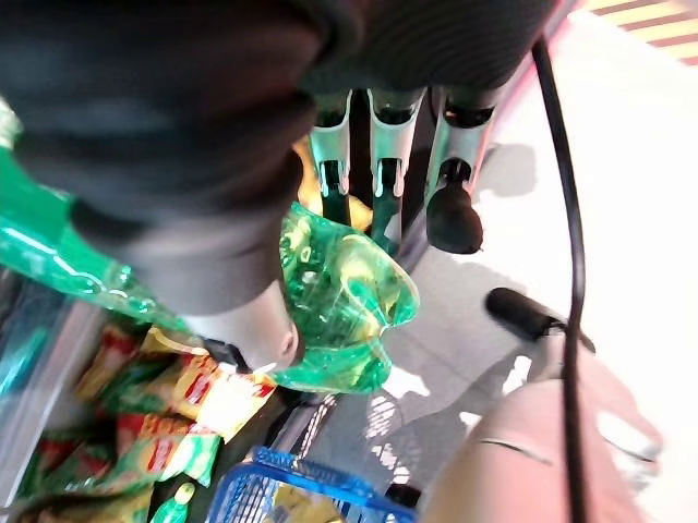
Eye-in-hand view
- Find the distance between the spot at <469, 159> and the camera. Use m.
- About 0.133 metres from the camera.
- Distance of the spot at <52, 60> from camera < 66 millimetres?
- Yes.
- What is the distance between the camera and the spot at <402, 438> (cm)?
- It's roughly 69.3 centimetres from the lens.
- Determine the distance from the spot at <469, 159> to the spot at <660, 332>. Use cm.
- About 67.7 centimetres.
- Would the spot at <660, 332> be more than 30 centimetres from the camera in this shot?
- Yes.
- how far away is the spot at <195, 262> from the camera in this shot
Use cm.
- Somewhere near 6.4 centimetres.
